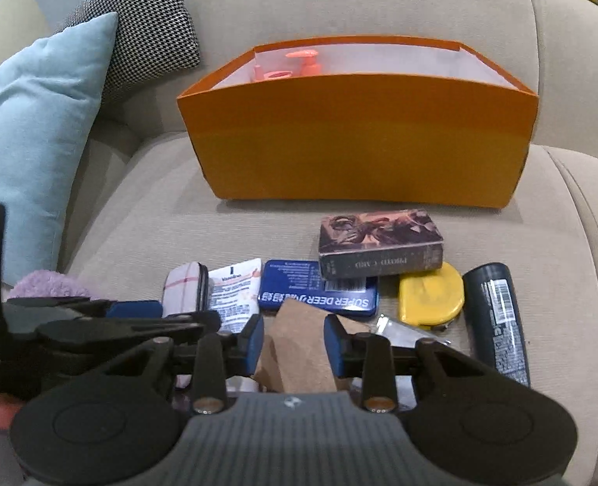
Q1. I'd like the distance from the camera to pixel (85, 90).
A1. Roughly 295 mm.

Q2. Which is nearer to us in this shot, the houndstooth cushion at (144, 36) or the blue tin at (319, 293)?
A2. The blue tin sits closer.

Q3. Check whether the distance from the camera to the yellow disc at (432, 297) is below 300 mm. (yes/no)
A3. yes

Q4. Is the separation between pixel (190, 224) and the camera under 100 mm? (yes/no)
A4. no

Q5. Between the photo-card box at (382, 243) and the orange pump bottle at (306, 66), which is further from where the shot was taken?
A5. The orange pump bottle is deeper.

